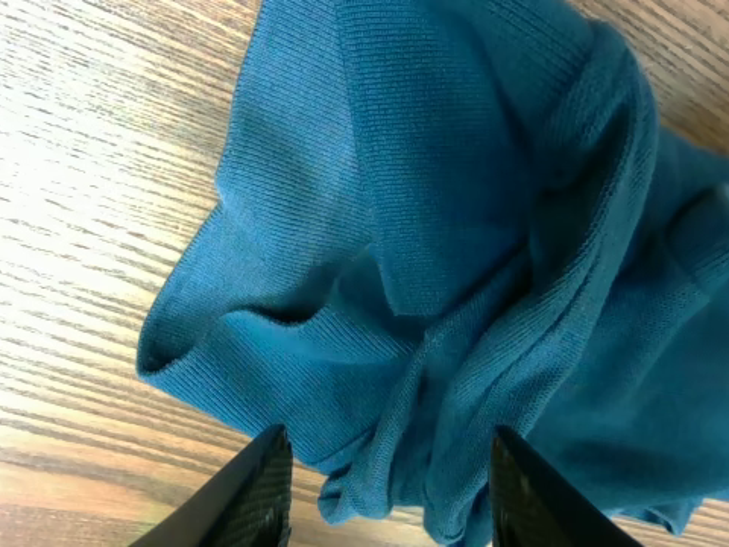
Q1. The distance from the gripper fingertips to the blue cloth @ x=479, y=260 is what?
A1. 2.9 inches

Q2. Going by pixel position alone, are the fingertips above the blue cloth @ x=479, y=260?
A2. no

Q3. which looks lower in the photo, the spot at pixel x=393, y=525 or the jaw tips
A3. the spot at pixel x=393, y=525

